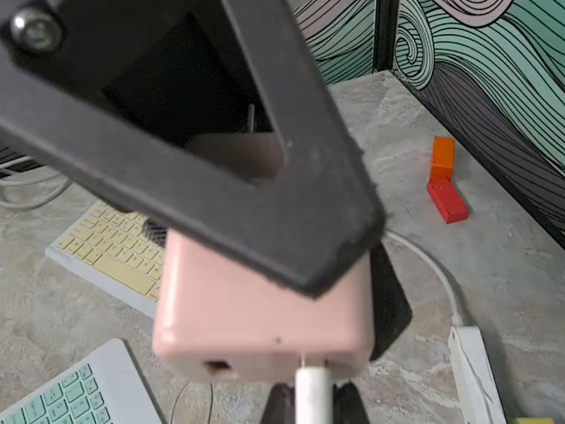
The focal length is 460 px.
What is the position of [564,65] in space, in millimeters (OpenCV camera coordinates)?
(332, -161, 508)

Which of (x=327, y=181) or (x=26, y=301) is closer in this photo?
(x=327, y=181)

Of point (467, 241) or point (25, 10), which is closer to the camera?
point (25, 10)

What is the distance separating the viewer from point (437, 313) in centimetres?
50.6

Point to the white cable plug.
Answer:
(311,381)

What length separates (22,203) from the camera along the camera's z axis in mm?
671

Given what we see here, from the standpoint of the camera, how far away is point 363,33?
0.821m

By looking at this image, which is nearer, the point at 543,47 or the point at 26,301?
the point at 543,47

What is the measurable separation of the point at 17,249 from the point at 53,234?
1.71 inches

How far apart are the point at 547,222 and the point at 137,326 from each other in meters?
0.525

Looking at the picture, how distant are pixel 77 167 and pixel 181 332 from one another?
3.2 cm

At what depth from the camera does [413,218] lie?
588mm

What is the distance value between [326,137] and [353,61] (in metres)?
0.832

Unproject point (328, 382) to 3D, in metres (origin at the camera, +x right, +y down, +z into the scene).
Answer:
(0.009, 0.028, 0.089)

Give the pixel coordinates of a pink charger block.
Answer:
(263,310)

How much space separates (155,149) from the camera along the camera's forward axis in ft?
0.254

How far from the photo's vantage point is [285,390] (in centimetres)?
9.6

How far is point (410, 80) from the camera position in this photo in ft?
2.679

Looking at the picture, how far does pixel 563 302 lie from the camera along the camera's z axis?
0.500 metres
